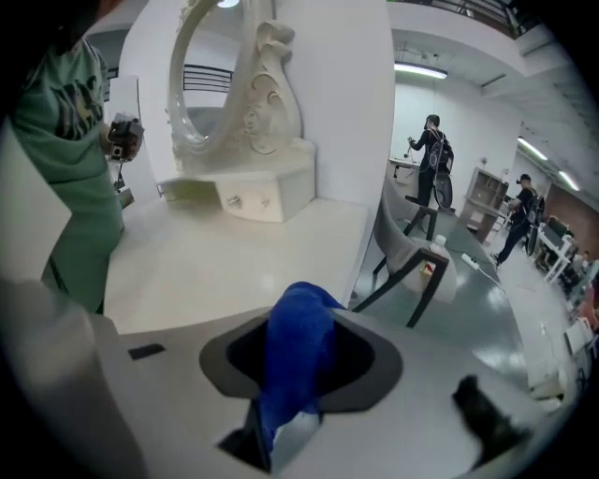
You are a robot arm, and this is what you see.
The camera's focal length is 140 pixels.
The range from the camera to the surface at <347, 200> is 32 centimeters.
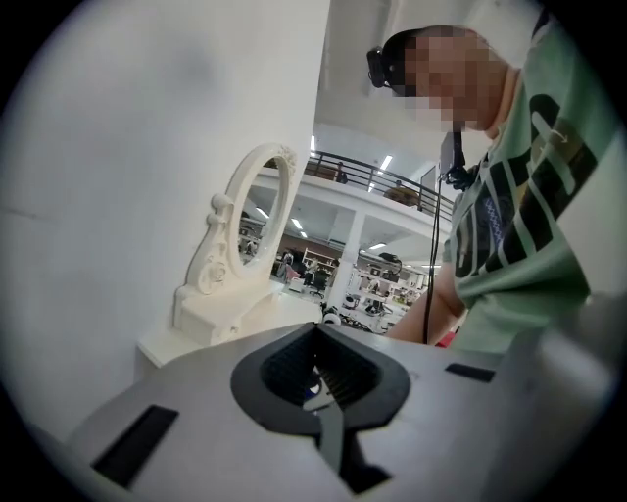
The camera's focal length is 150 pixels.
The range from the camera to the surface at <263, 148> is 52 centimeters.
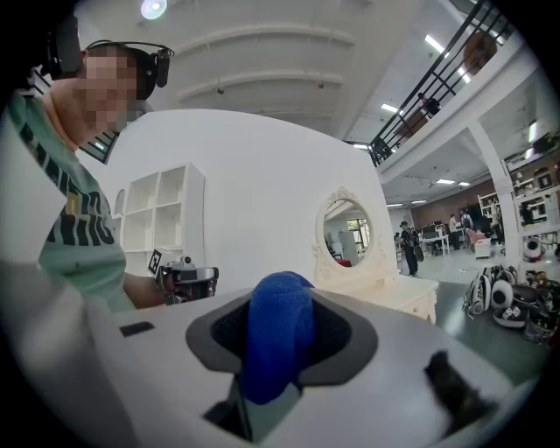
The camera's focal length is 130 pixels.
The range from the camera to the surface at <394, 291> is 71 centimeters.
